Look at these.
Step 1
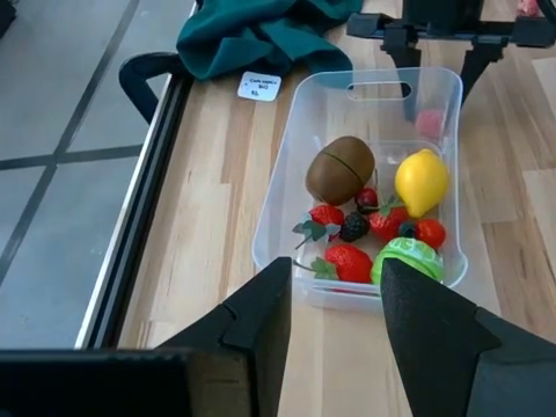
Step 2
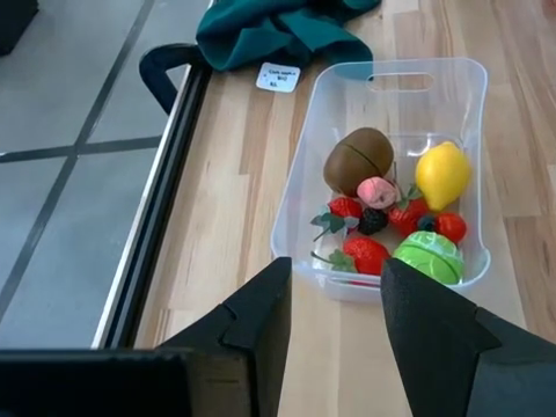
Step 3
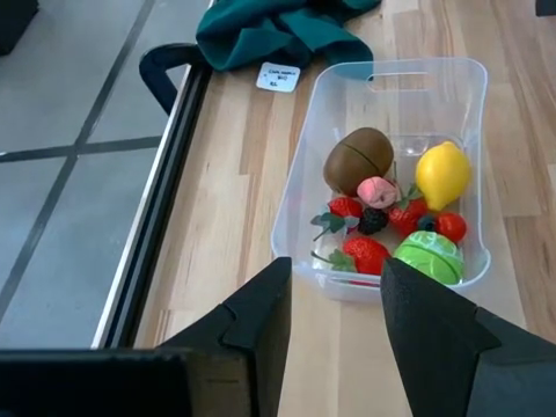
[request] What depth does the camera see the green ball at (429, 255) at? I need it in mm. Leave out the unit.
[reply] 238
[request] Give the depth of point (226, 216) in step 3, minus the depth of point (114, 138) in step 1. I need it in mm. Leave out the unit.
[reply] -1576
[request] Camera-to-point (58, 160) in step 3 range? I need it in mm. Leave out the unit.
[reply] 2041
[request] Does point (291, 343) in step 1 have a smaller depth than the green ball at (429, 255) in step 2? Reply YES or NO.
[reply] NO.
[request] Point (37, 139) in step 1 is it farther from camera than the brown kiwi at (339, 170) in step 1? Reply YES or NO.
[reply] YES.
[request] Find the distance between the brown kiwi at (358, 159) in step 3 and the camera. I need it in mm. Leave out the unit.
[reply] 310
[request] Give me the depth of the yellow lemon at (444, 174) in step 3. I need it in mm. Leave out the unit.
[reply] 281
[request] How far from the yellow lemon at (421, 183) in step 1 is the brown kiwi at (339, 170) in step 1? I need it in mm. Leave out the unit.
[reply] 67
